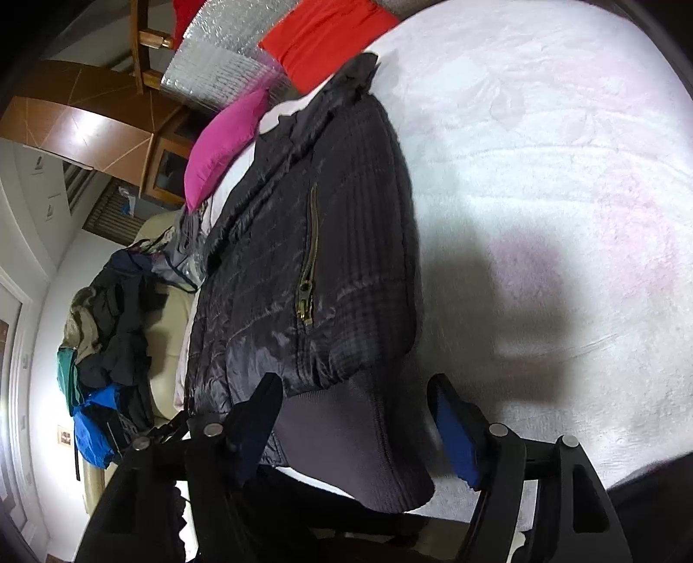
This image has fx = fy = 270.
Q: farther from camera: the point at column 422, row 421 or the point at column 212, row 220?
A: The point at column 212, row 220, I'd say.
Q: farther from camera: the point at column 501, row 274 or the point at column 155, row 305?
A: The point at column 155, row 305, I'd say.
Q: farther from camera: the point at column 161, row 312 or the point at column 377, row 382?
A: The point at column 161, row 312, I'd say.
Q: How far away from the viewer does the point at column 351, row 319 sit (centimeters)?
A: 12.7 cm.
